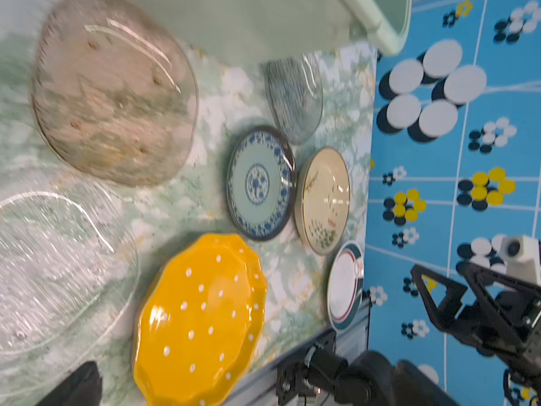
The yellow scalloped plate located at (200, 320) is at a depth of 35.5cm.
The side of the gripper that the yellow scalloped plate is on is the left.
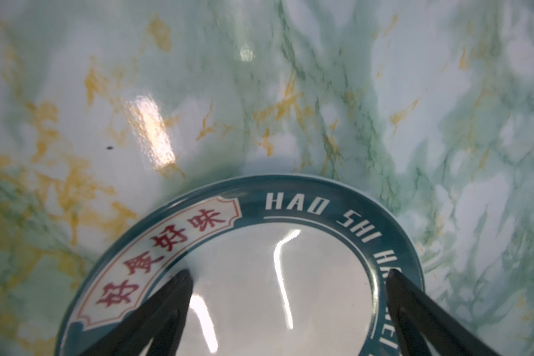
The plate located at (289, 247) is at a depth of 11.2cm.
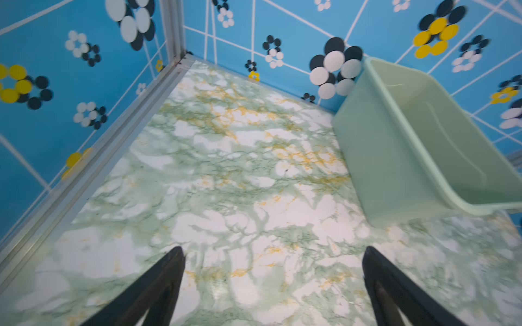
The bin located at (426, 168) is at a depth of 27.7cm.
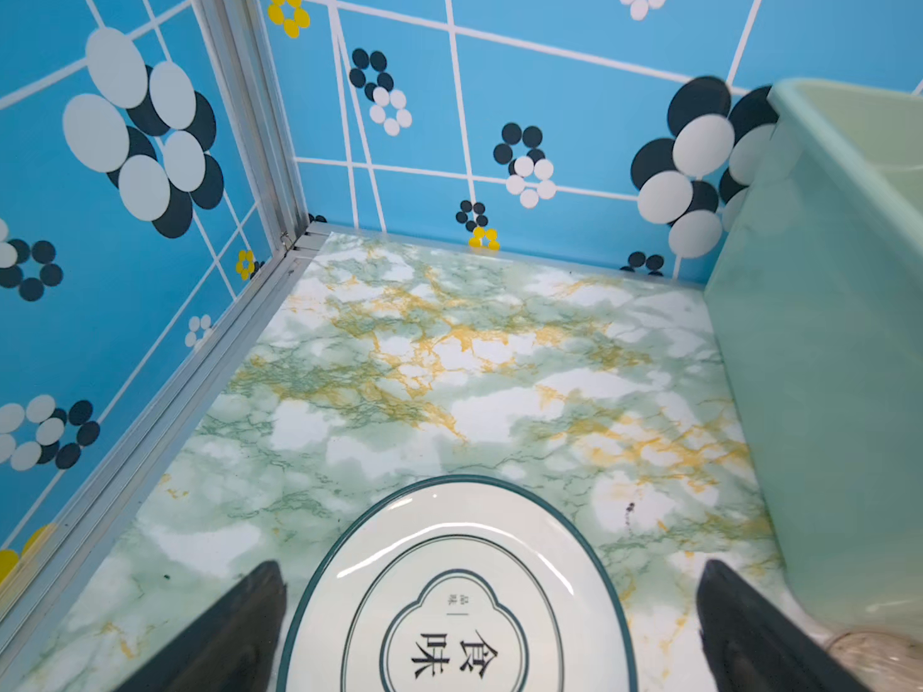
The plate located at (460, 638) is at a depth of 23.6cm.
